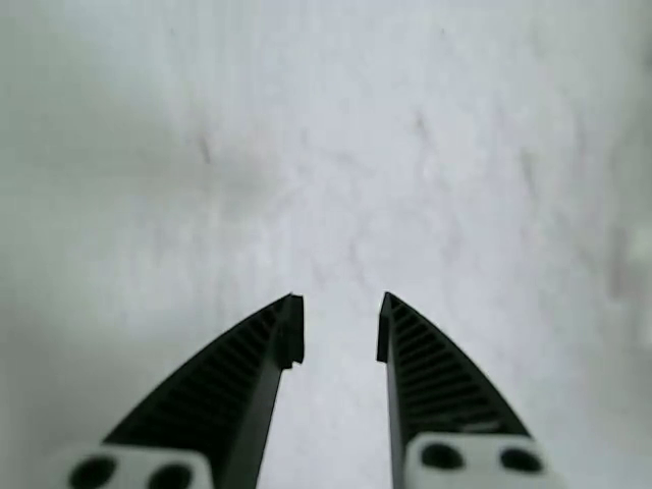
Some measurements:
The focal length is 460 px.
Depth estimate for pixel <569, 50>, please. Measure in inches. Pixel <569, 50> has a depth from the camera of 5.8 in.
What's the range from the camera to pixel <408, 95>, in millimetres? The camera is separated from pixel <408, 95> by 154 mm.
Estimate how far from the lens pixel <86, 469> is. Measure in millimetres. Along the camera's viewing axis, pixel <86, 469> is 72 mm out.
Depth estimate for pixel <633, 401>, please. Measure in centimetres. Pixel <633, 401> lies at roughly 19.1 cm from the camera.
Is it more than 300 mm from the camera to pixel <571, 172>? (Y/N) N
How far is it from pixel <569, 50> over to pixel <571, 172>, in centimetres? Pixel <569, 50> and pixel <571, 172> are 4.0 cm apart.
